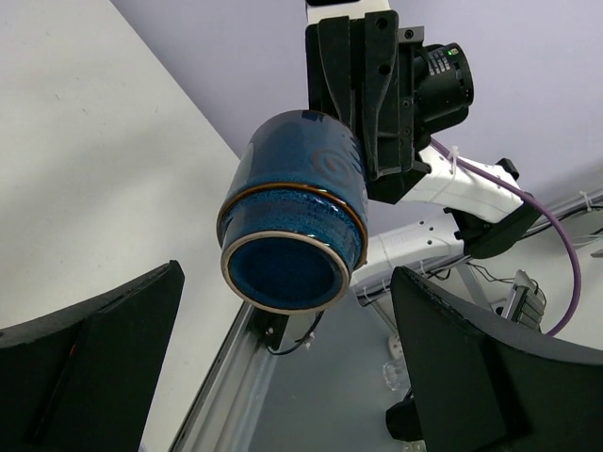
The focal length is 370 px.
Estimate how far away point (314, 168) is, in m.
0.14
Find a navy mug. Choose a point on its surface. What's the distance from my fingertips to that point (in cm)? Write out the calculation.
Where the fingertips would meet: pixel (285, 272), depth ≈ 14.9 cm
Navy mug: pixel (292, 225), depth ≈ 12.7 cm
Forward = object depth − fingertip depth = 12.7 − 14.9 = -2.2 cm
Right of the fingertips ≈ 0.3 cm
Down from the fingertips ≈ -1.9 cm
Total distance = √(forward² + right² + down²) = √((-2.2)² + 0.3² + (-1.9)²) = 2.9 cm
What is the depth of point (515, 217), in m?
0.48
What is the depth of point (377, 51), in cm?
22.2
